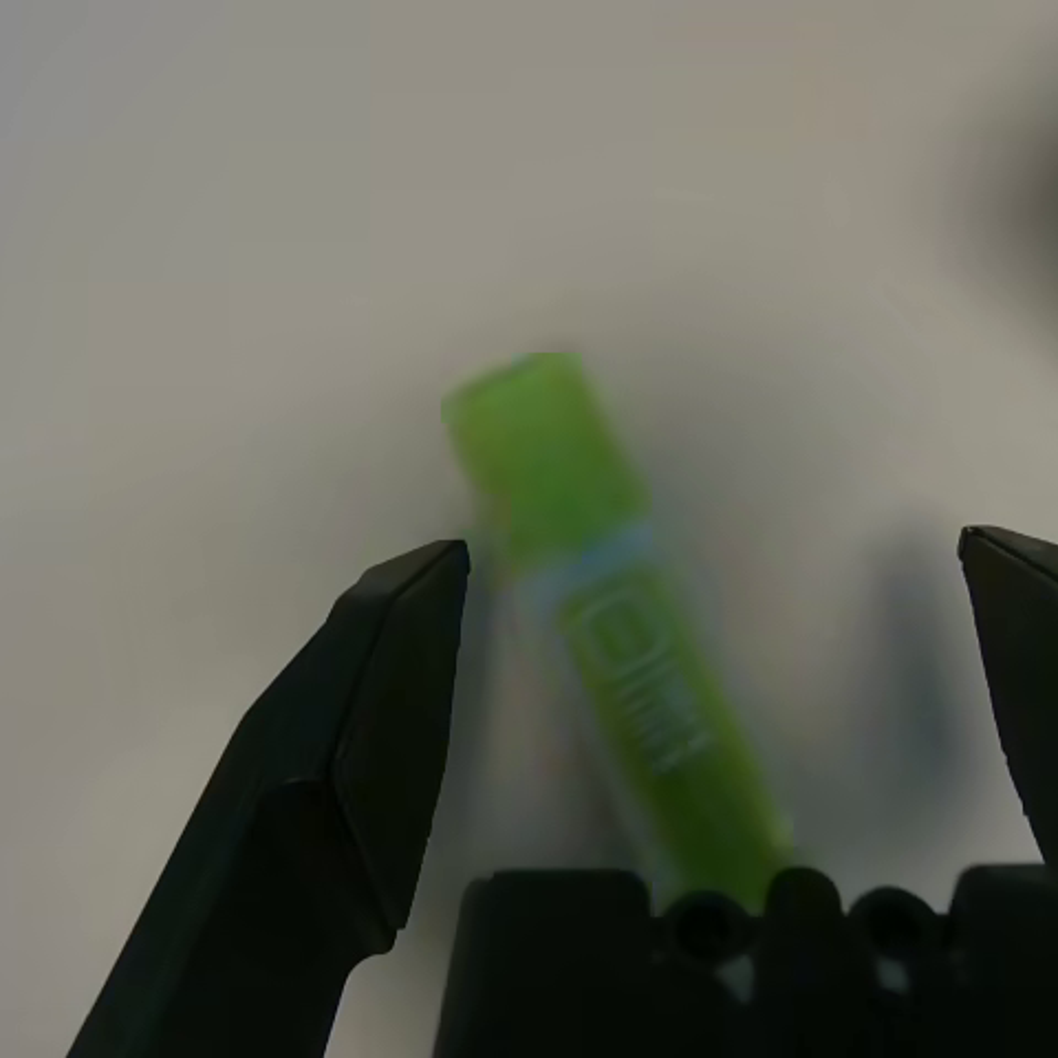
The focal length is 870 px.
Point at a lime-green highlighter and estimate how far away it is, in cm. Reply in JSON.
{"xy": [552, 474], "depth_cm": 14.1}
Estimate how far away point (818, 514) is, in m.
0.145
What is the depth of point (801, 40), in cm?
16.9
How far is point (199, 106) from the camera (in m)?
0.171
